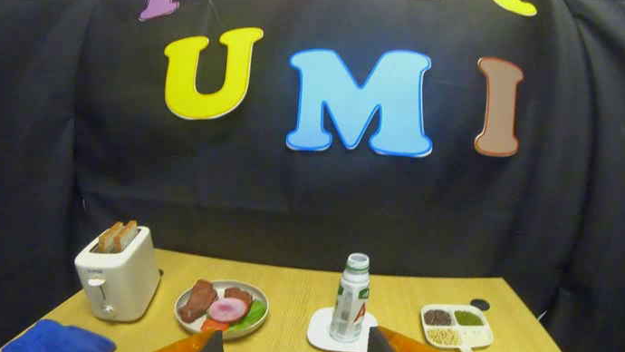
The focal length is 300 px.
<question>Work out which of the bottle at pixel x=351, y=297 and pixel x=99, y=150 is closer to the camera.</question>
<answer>The nearer one is the bottle at pixel x=351, y=297.</answer>
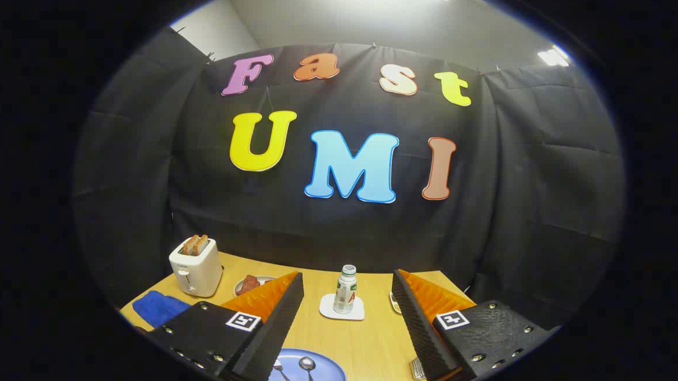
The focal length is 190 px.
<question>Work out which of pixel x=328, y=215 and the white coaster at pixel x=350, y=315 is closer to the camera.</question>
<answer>The nearer one is the white coaster at pixel x=350, y=315.</answer>
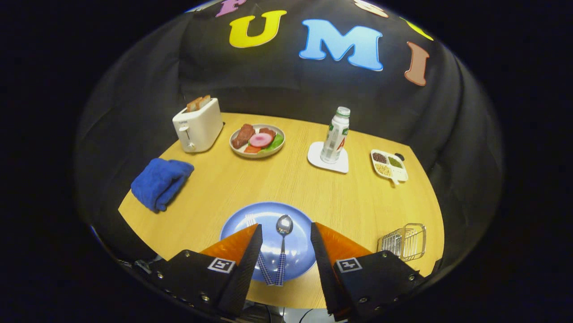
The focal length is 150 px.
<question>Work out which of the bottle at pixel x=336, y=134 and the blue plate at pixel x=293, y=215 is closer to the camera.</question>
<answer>The nearer one is the blue plate.</answer>
